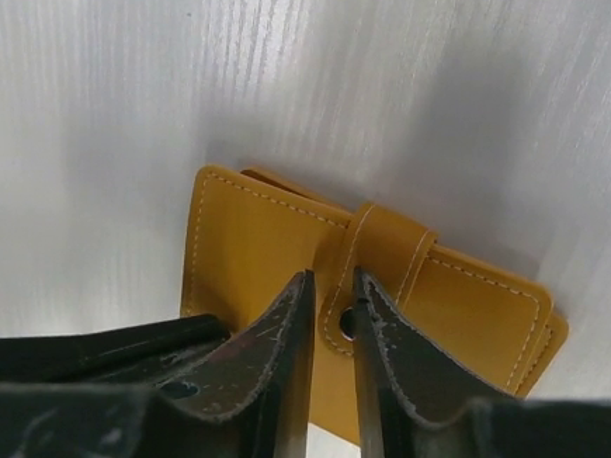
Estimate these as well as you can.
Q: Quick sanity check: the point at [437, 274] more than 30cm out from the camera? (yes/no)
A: no
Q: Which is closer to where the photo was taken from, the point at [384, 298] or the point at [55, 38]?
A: the point at [384, 298]
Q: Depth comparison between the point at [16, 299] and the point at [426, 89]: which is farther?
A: the point at [16, 299]
